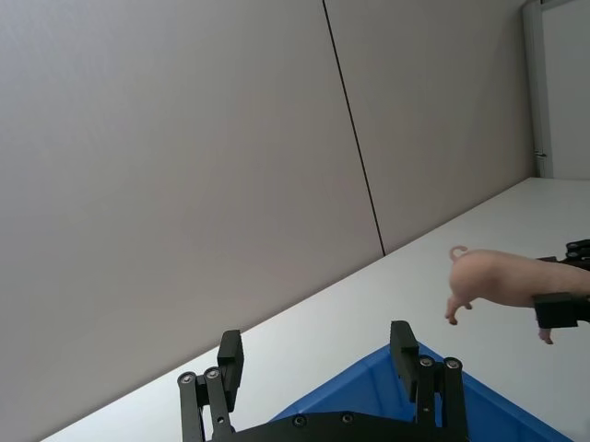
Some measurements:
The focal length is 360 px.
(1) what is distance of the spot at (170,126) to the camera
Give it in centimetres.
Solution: Looks like 47.1 cm.
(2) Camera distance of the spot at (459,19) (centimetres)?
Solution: Around 65.0 cm.
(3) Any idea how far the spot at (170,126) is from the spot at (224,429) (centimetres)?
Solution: Around 41.3 cm, point to point.
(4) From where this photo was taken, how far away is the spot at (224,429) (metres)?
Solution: Estimated at 0.135 m.
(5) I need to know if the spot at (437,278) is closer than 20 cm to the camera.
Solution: No
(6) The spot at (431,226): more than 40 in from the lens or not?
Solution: No
